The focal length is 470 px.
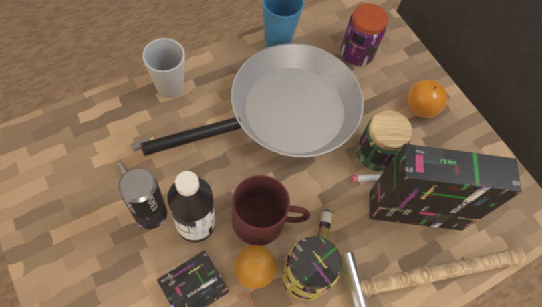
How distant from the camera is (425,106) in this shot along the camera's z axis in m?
0.854

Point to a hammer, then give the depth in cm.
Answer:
(417,275), 74.1 cm

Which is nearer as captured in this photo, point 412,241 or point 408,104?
point 412,241

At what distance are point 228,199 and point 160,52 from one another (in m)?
0.288

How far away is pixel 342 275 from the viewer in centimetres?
75.7

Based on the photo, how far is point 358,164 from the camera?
2.778 feet

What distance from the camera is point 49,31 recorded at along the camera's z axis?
1.812 metres

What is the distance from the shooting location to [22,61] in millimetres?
1744

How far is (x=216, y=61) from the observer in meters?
0.921

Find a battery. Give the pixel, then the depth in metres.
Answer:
(325,224), 0.774 metres

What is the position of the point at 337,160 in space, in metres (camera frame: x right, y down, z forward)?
(0.119, 0.013, 0.847)

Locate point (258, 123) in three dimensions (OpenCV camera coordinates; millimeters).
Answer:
(-22, -55, 863)

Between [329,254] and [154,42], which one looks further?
[154,42]

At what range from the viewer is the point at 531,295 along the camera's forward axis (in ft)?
4.955

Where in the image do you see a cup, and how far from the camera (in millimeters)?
(166, 60), 856 millimeters

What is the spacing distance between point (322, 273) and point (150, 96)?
0.458 metres

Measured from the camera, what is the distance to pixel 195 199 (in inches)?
24.88

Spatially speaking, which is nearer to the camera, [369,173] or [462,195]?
[462,195]

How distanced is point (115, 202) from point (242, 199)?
8.22 inches

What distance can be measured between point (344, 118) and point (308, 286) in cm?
34.9
